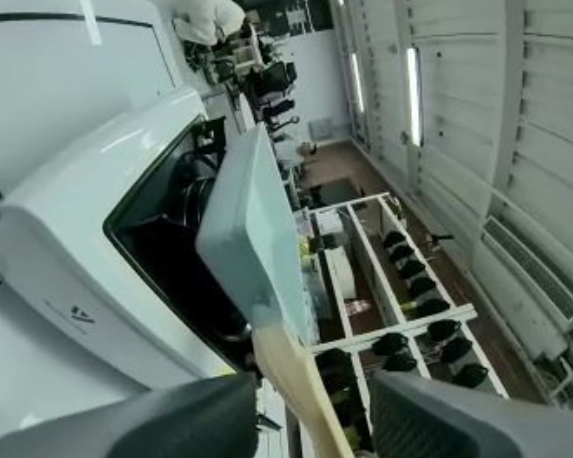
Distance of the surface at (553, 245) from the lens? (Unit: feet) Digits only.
5.2
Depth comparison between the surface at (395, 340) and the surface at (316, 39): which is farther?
surface at (316, 39)
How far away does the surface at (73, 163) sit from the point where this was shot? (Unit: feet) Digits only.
0.4
